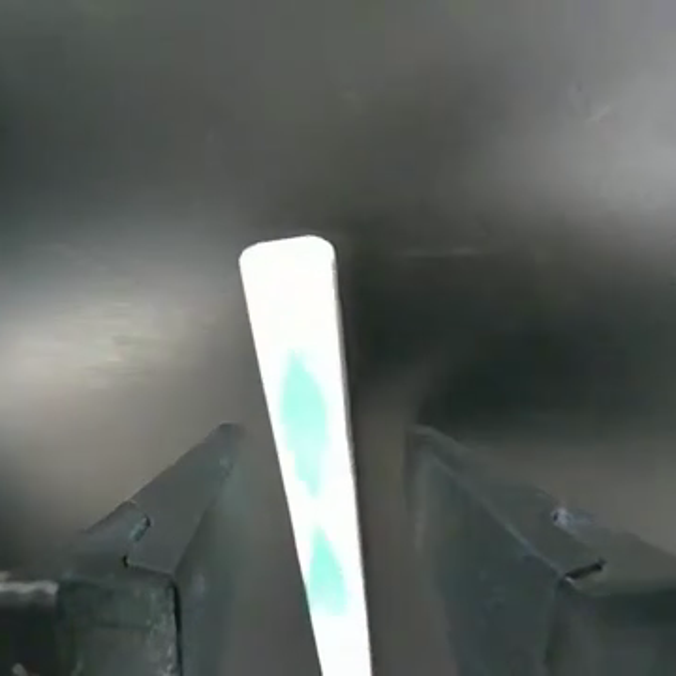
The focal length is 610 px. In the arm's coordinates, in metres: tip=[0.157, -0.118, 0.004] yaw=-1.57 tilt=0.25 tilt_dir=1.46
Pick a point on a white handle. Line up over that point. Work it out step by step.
White handle: at (303, 451)
Where the gripper would land: (328, 443)
Offset right in the picture ≈ -0.005 m
Offset up in the picture ≈ -0.002 m
Picture right, in the arm's axes = (cos(yaw), sin(yaw)) = (cos(-1.57), sin(-1.57)) = (0.001, -1.000)
Picture up, in the arm's axes = (-sin(yaw), cos(yaw)) = (1.000, 0.001)
Move = offset right × picture right + offset up × picture up = -0.005 × (0.001, -1.000) + (-0.002) × (1.000, 0.001) = (-0.002, 0.005) m
New position = tip + move = (0.157, -0.118) + (-0.002, 0.005) = (0.155, -0.113) m
Length of the move = √((-0.002)² + 0.005²) = 0.005 m
Lined up before the move (within 0.02 m)? 0.005 < 0.02, so yes
